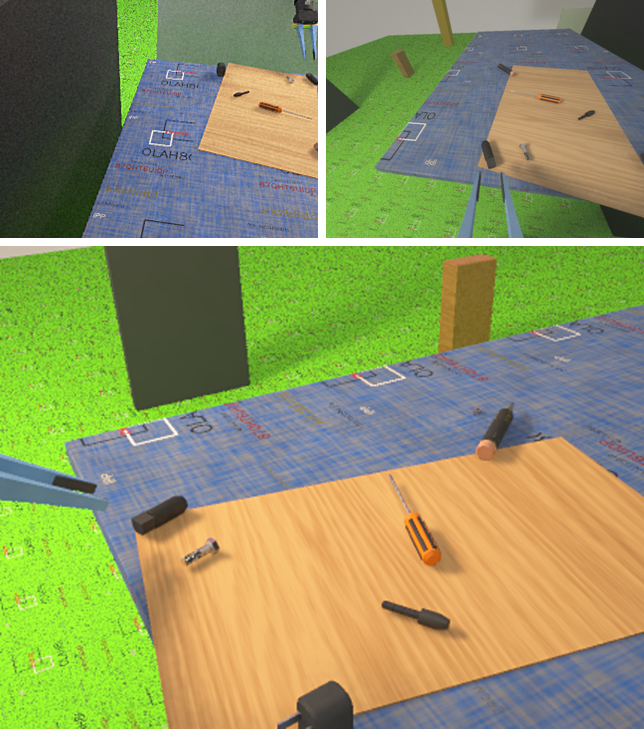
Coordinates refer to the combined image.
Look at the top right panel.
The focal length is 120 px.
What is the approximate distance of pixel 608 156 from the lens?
21.1 cm

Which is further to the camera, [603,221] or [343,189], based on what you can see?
[343,189]

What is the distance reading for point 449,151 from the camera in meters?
0.236

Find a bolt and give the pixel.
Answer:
[525, 151]

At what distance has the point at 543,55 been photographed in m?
0.560

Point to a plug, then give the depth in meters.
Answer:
(488,154), 0.206 meters

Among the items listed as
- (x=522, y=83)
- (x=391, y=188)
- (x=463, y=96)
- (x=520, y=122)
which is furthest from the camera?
(x=391, y=188)

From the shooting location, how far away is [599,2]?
75.6cm

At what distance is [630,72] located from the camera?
0.409m

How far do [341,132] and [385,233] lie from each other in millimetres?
1149

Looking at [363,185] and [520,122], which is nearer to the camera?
[520,122]

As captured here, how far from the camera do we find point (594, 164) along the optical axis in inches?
7.96

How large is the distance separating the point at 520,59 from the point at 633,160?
19.47 inches

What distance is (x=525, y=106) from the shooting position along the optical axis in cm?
31.4

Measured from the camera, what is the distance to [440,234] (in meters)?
0.619

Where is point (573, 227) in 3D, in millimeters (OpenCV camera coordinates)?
(467, 576, 611)

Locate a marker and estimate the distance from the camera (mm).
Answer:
(506, 69), 438 mm

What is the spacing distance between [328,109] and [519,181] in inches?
74.63

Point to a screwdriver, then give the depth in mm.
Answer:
(545, 98), 315 mm

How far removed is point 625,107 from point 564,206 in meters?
0.667

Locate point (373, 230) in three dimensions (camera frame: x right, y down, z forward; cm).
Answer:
(-62.1, 62.5, 64.1)
